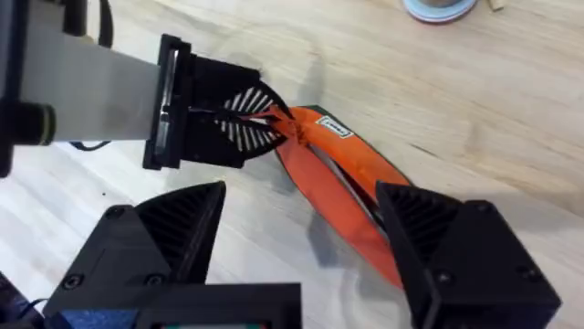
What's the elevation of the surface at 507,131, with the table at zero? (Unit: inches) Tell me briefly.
The surface at 507,131 is 0.0 inches above the table.
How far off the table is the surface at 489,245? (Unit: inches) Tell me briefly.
Measured up from the table, the surface at 489,245 is at 10.2 inches.
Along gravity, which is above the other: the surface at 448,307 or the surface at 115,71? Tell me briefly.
The one that's higher is the surface at 448,307.
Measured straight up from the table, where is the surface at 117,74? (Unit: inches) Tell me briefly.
The surface at 117,74 is 9.1 inches above the table.
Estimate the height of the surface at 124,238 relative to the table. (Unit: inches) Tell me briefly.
Measured up from the table, the surface at 124,238 is at 11.4 inches.
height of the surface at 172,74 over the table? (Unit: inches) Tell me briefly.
Relative to the table, the height of the surface at 172,74 is 7.2 inches.
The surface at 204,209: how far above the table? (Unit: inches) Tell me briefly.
The surface at 204,209 is 10.4 inches above the table.
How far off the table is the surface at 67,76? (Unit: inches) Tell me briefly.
Relative to the table, the height of the surface at 67,76 is 10.4 inches.
